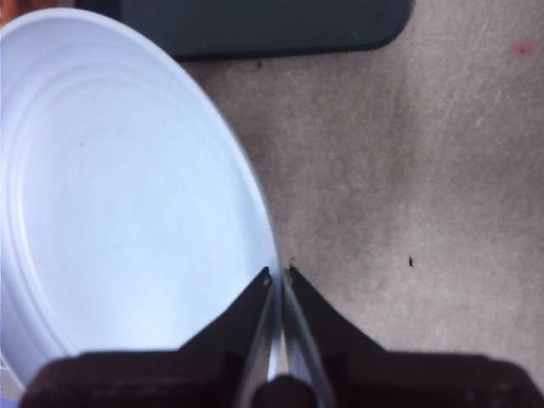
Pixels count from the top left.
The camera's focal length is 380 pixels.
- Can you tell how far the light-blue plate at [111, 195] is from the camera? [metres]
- 0.182 m.
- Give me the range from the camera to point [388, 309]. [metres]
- That's 0.229 m.
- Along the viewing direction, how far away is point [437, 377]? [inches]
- Close to 2.1 in.
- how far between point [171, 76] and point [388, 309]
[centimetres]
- 17.6 cm or so.
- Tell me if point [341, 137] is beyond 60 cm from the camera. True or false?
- false
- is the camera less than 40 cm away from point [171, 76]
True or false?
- true
